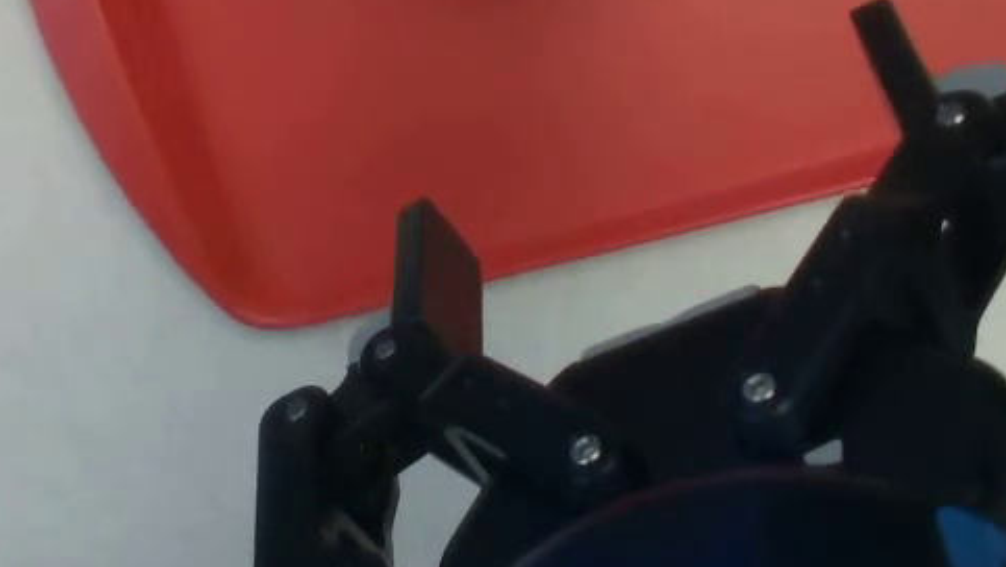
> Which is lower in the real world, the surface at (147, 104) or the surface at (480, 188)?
surface at (480, 188)
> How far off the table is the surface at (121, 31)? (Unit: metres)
0.027
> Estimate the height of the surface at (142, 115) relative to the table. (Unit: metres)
0.031
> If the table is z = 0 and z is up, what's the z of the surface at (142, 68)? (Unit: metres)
0.024
